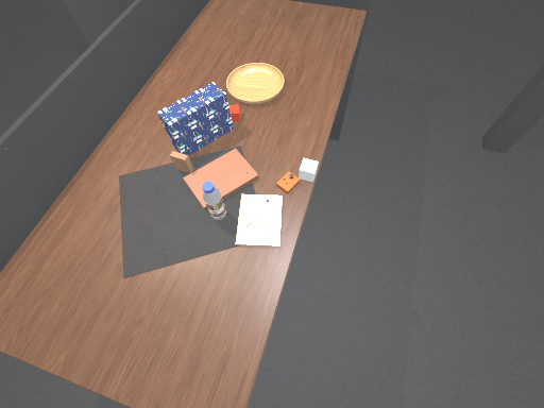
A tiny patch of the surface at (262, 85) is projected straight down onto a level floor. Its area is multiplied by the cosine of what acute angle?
About 0°
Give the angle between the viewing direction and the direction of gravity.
About 29°
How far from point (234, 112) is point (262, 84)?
About 8.4 in
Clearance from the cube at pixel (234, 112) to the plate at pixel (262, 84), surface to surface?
About 1.4 in
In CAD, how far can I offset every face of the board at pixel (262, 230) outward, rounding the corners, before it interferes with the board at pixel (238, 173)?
About 0.8 in
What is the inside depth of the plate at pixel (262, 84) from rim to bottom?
About 1.0 in
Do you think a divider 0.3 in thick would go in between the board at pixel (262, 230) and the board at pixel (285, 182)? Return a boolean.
True
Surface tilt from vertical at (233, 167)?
About 90°
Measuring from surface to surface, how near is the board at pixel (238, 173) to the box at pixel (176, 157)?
About 0.4 in
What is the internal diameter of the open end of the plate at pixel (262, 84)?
About 8.4 in
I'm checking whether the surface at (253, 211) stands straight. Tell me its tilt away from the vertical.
About 90°
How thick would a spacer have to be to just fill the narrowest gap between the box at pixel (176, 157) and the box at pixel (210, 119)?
About 1.1 in
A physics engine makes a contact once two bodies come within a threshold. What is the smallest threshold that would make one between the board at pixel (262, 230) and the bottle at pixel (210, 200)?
About 1.6 in
